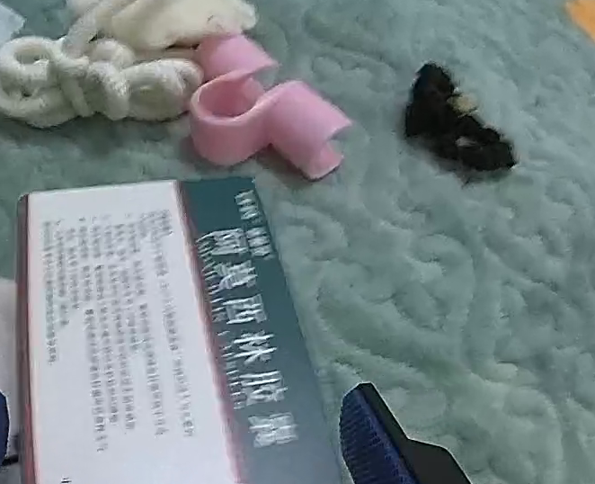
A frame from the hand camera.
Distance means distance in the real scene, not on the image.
The estimated distance from the point at (524, 352) to the point at (134, 205) is 13.1cm.
The estimated distance from the point at (315, 214) to the point at (107, 206) is 8.1cm.
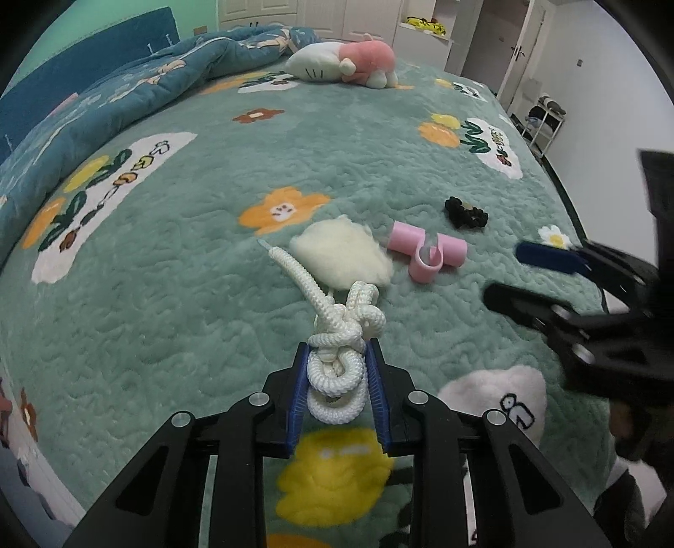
The estimated distance from the point at (240, 429) to the point at (302, 191) is 23.3cm.
The estimated distance from the point at (276, 344) to the point at (518, 208) is 32.5cm.
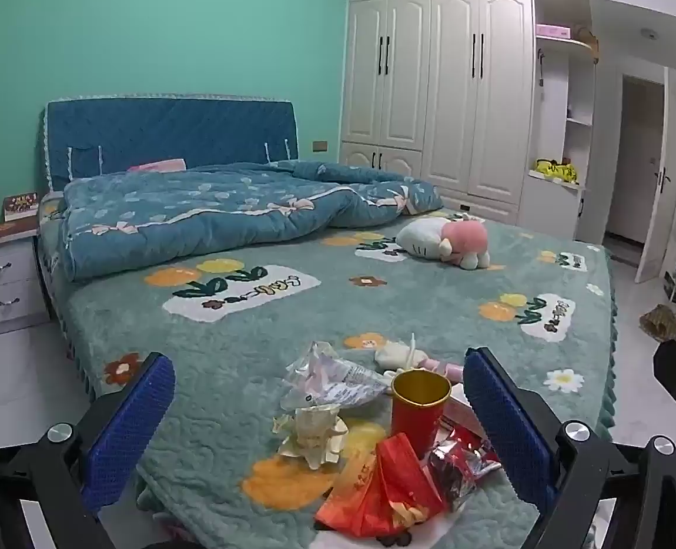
The estimated distance from the point at (371, 155) to the point at (504, 255) is 201.7cm.
The estimated distance from the point at (59, 166) to the point at (128, 37) is 83.6cm.
